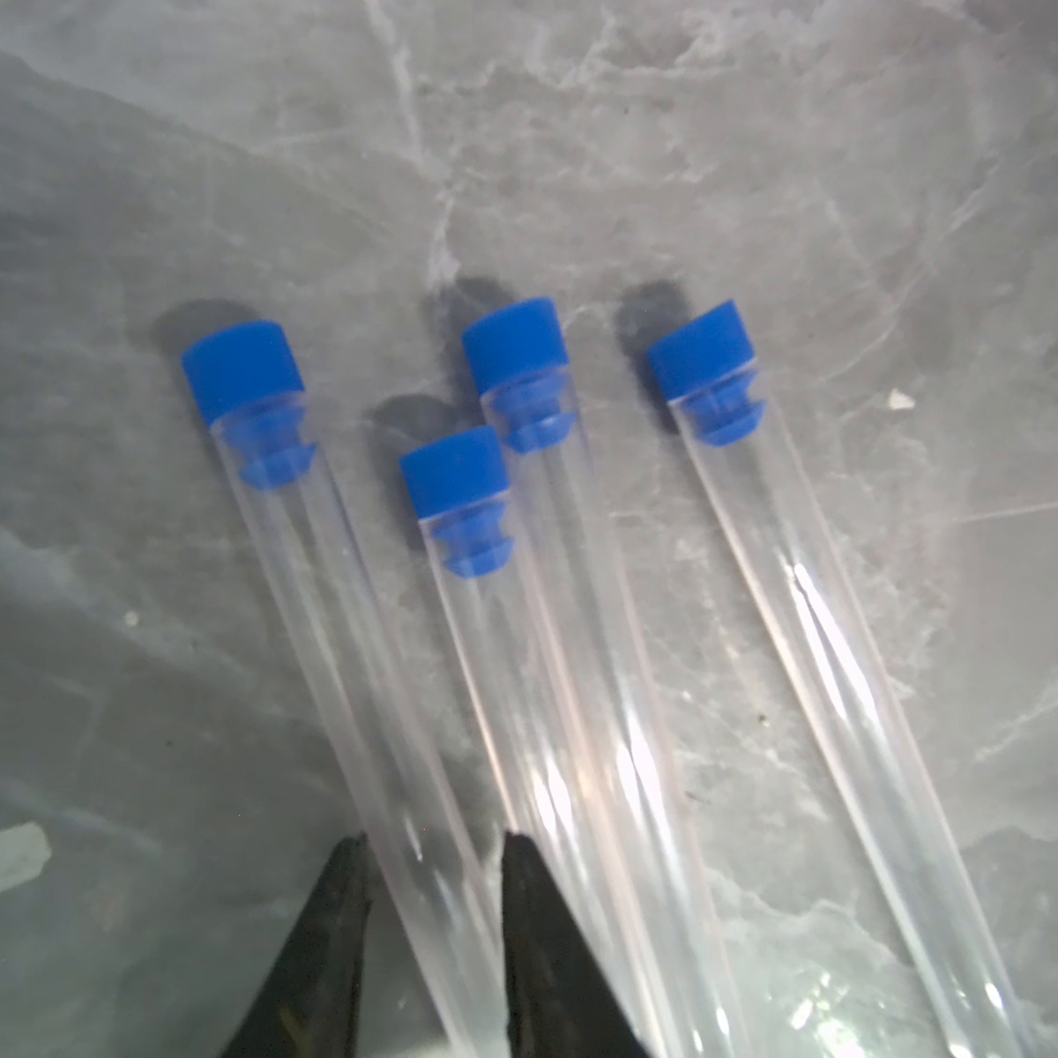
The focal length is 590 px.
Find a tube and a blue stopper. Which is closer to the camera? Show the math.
Tube: at (944, 938), depth ≈ 12.3 cm
Blue stopper: at (457, 475), depth ≈ 9.0 cm
Compare the depths: 9.0 < 12.3
Closer to the camera: blue stopper
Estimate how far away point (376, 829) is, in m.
0.100
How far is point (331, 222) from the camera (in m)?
0.097
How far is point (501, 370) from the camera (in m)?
0.091
